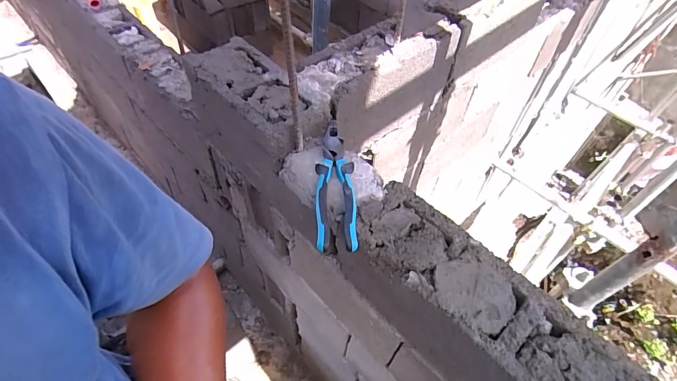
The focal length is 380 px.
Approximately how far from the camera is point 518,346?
44.8 centimetres

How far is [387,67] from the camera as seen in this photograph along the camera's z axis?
71.0 centimetres

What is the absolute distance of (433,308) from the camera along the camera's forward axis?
0.473 metres

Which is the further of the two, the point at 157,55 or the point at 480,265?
the point at 157,55

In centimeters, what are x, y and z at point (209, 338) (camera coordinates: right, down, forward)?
(-12.0, 13.6, 35.0)

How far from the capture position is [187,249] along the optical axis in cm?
32.4

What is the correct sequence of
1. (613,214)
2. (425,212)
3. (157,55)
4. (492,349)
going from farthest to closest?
1. (613,214)
2. (157,55)
3. (425,212)
4. (492,349)

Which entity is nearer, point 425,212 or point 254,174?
point 425,212

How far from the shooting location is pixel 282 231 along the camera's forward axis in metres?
0.769

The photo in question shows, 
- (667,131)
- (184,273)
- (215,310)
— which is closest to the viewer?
(184,273)

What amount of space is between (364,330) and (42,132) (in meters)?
0.645

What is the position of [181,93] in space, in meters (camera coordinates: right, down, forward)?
(-0.389, -0.240, 0.943)

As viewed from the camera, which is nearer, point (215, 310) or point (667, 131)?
point (215, 310)

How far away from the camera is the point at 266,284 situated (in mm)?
1153

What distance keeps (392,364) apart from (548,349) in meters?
0.316

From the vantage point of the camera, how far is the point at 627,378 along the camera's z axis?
1.416 ft

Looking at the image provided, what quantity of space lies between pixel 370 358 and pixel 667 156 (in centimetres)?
239.4

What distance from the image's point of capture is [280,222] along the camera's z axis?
0.748 meters

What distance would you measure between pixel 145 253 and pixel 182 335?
98 millimetres

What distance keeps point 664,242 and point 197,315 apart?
2.651 ft

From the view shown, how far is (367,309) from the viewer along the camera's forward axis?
2.133ft

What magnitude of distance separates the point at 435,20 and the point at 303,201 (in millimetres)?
515

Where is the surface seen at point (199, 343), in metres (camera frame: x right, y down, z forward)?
(-0.126, 0.138, 0.342)
